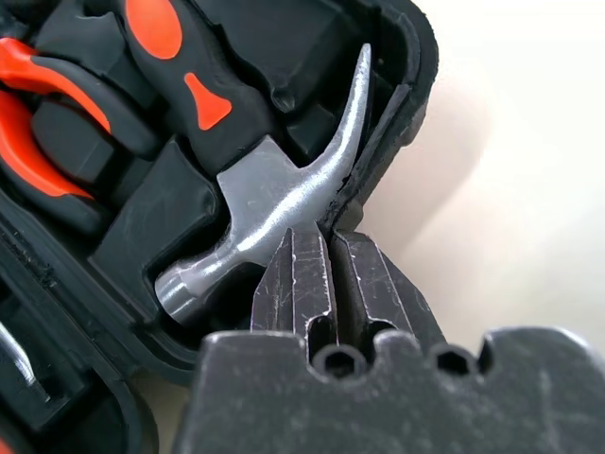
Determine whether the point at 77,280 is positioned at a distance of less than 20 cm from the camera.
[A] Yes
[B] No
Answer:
[A] Yes
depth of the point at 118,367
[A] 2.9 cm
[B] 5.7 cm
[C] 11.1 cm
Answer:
[C] 11.1 cm
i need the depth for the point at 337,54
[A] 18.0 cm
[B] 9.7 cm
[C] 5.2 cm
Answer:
[B] 9.7 cm
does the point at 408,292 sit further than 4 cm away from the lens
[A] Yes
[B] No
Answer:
[A] Yes
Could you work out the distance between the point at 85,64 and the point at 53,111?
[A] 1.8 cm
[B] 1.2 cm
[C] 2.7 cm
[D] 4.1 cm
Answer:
[D] 4.1 cm
